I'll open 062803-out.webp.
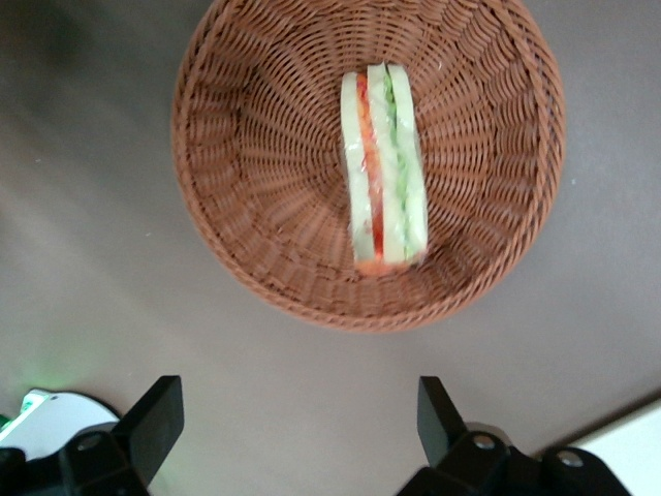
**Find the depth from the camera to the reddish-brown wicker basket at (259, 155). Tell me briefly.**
About 35.8 cm.

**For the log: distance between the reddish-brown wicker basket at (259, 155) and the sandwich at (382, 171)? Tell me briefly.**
I'd say 14.2 cm.

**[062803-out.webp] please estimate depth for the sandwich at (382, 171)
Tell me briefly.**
The depth is 26.0 cm.

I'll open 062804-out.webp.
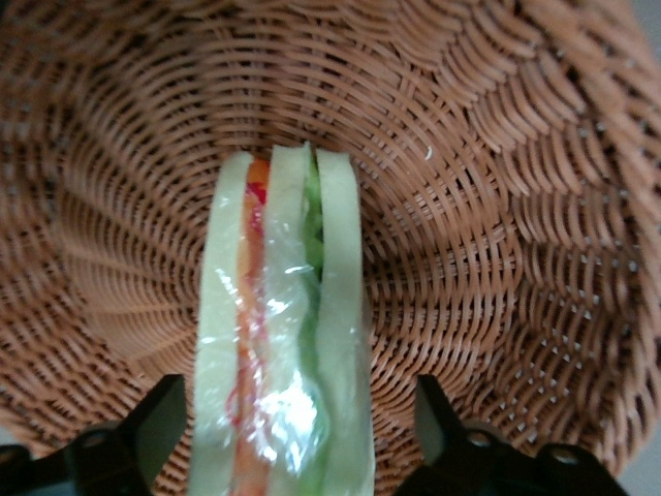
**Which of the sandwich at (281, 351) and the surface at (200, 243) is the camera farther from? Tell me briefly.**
The surface at (200, 243) sits farther back.

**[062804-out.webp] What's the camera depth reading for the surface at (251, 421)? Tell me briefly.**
Roughly 11.0 cm from the viewpoint.

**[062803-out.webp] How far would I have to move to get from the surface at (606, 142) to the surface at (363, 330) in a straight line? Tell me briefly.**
About 24.5 cm, straight-line.

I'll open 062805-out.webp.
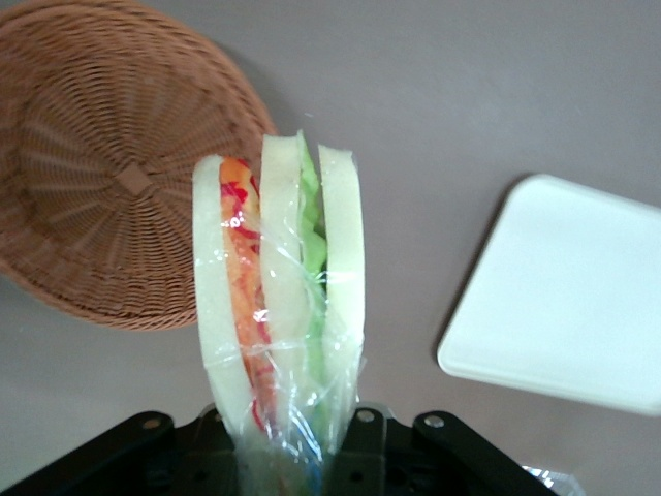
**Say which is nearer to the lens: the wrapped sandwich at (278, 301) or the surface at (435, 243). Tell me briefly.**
Pretty sure it's the wrapped sandwich at (278, 301).

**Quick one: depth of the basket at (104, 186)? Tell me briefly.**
About 38.8 cm.

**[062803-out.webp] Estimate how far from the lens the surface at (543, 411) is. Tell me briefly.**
It's roughly 42.1 cm from the lens.

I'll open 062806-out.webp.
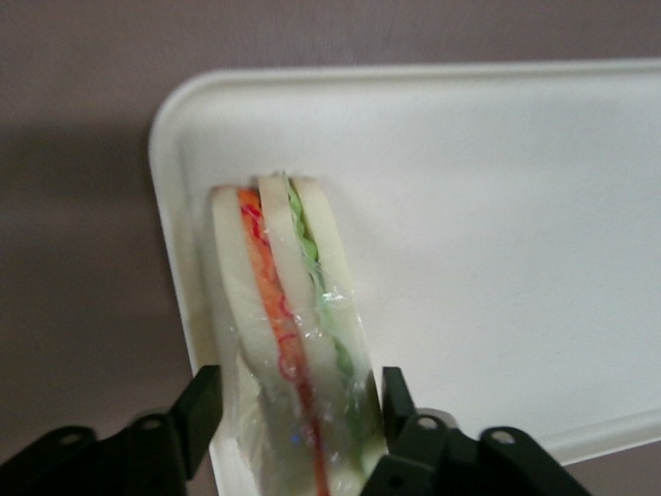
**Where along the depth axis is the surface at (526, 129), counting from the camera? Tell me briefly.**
The depth is 20.3 cm.

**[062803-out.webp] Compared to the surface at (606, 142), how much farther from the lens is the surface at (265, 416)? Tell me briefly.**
19.5 cm farther.

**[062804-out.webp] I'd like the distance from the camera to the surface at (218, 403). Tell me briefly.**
Approximately 11.2 cm.

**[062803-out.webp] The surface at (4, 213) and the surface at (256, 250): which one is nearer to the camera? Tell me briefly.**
The surface at (256, 250) is closer.

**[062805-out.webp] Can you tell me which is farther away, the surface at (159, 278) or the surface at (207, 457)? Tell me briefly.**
The surface at (159, 278) is further.

